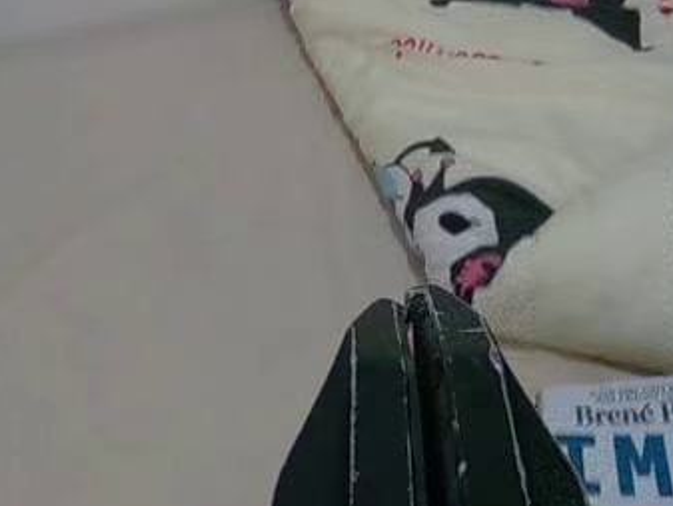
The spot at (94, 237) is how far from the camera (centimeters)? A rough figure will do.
about 66 centimeters
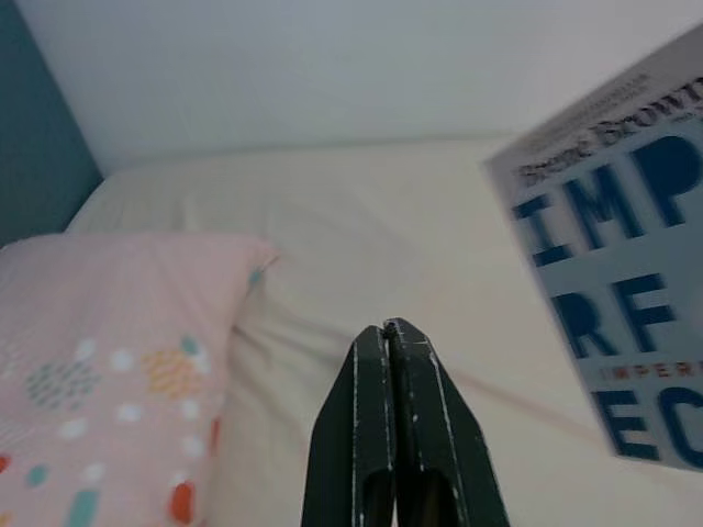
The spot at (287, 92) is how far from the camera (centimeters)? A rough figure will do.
about 87 centimeters
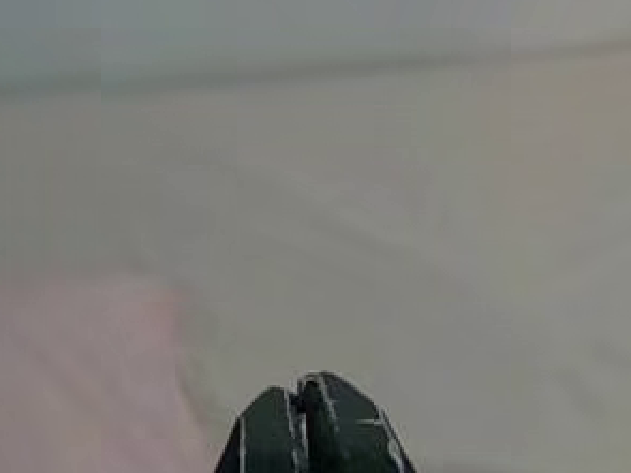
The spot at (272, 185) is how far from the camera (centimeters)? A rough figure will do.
about 80 centimeters
